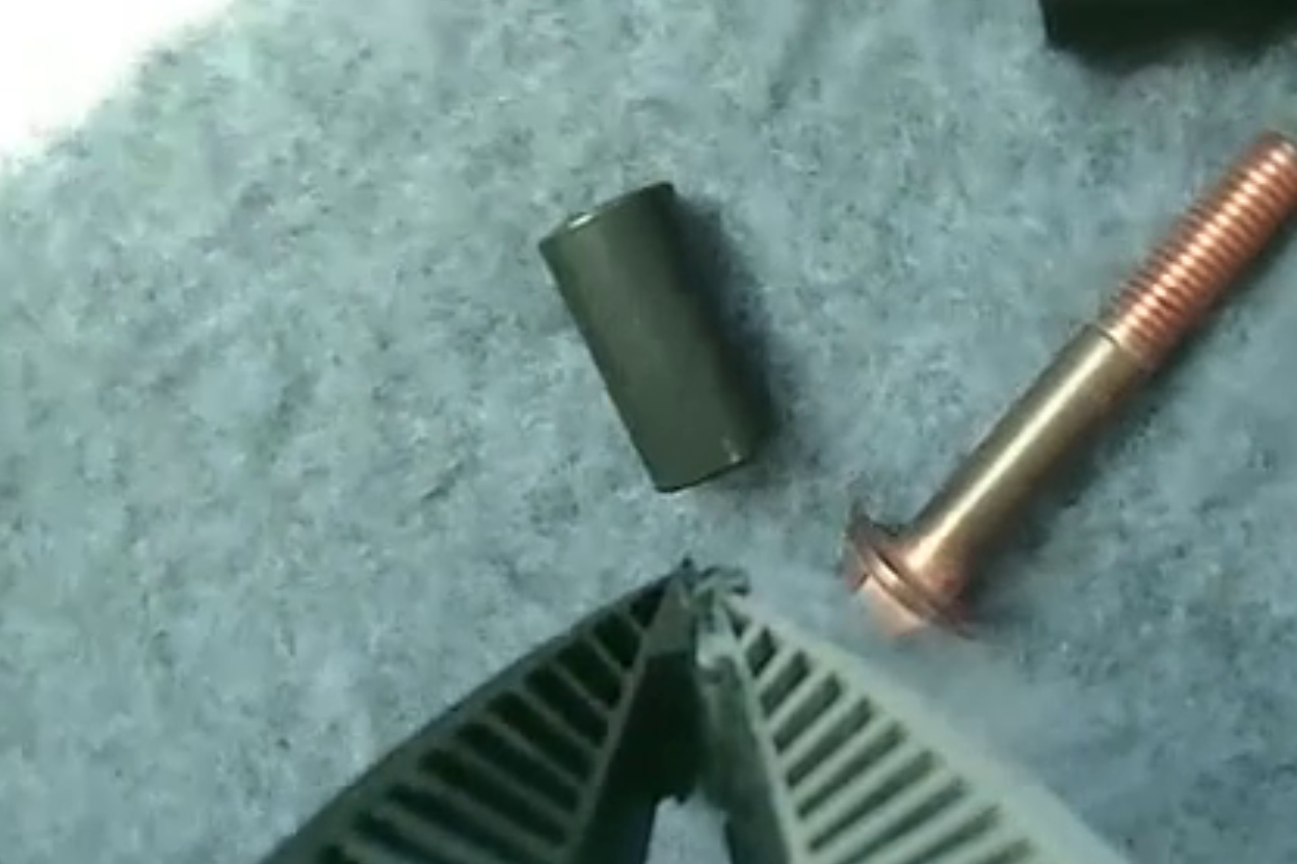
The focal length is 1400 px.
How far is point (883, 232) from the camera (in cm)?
17.2
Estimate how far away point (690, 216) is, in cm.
17.6
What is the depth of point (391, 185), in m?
0.182
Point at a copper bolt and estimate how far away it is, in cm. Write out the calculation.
Pixel: (911, 572)
Edges: (871, 607), (1265, 136)
Size in pixels = sqrt((1265 - 871)^2 + (607 - 136)^2) = 614 px
True size ≈ 7.0 cm
Depth = focal length * true size / size in pixels = 1400 * 7.0 / 614 = 16.0 cm
